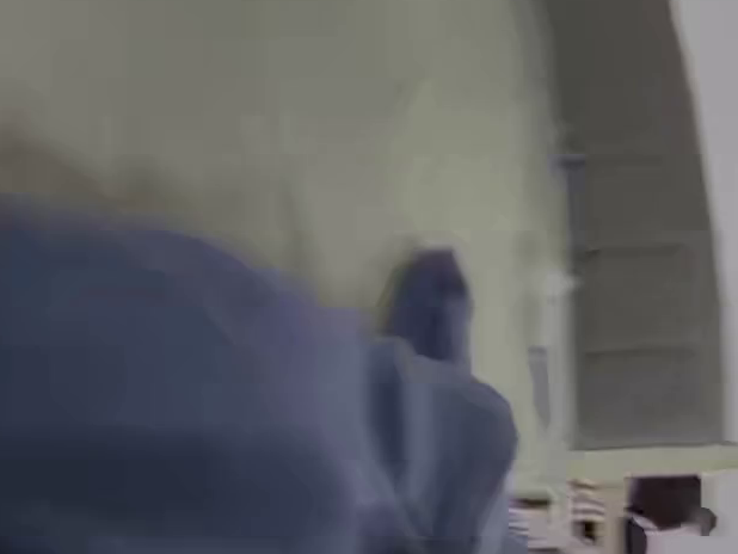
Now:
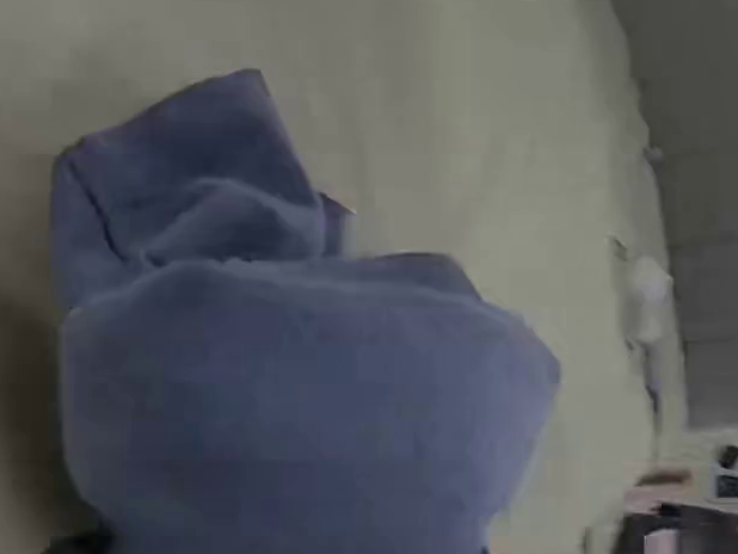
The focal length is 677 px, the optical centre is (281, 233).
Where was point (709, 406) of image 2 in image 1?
[598, 425]
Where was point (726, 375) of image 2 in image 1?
[617, 394]
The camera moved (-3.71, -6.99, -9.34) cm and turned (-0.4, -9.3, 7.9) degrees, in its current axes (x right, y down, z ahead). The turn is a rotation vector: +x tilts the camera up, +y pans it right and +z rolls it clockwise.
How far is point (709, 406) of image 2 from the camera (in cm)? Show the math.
Same point in image 1: (598, 425)
Lens distortion: too large to triangulate
Depth ≈ 99.2 cm
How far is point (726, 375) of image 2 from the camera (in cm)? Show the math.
Same point in image 1: (617, 394)
Lens distortion: too large to triangulate
Depth ≈ 98.5 cm
